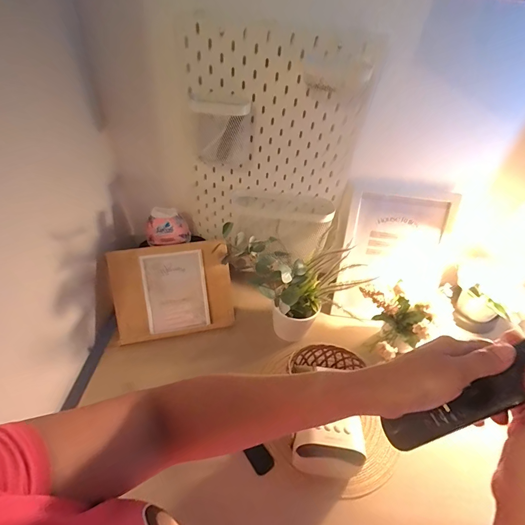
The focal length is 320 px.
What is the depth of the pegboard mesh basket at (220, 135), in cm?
62.1
